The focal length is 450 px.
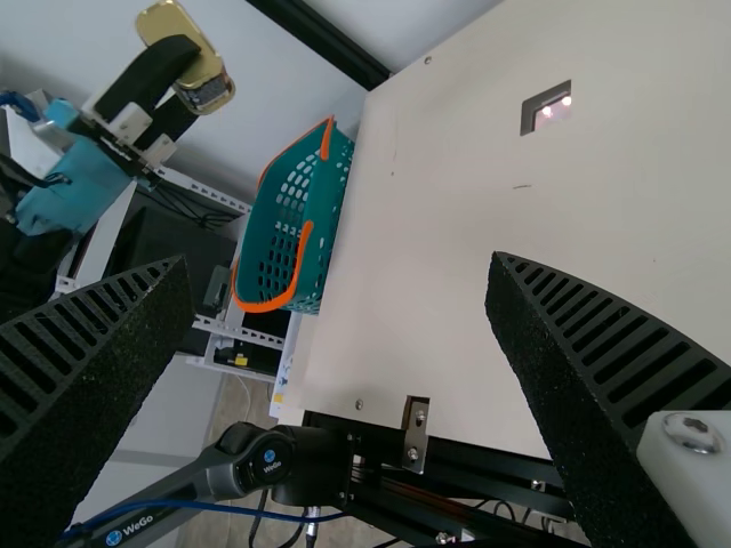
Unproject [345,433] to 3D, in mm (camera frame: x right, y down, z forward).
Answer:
(-29, 218, 610)

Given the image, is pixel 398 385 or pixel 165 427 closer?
pixel 398 385

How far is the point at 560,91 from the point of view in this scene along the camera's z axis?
0.508 m

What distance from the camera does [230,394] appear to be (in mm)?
2685

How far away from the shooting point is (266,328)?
4.796 ft

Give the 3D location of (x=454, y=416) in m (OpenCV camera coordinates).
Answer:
(0.094, 0.153, 0.479)

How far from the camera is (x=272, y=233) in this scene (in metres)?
1.002

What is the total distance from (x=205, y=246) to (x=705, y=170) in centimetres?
127.4

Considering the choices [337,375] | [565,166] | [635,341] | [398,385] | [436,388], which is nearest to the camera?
[635,341]

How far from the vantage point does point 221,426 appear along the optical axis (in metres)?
2.645

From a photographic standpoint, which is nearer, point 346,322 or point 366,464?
point 366,464

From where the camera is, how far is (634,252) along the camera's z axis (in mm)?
386

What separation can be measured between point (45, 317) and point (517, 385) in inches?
16.46

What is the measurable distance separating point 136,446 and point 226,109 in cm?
218.8

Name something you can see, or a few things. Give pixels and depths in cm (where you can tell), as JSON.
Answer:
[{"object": "raised can", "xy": [206, 86]}, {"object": "basket", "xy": [326, 228], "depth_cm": 79.0}]

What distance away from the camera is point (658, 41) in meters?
0.432

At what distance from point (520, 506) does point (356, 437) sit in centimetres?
24.2

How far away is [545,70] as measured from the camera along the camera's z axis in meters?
0.536
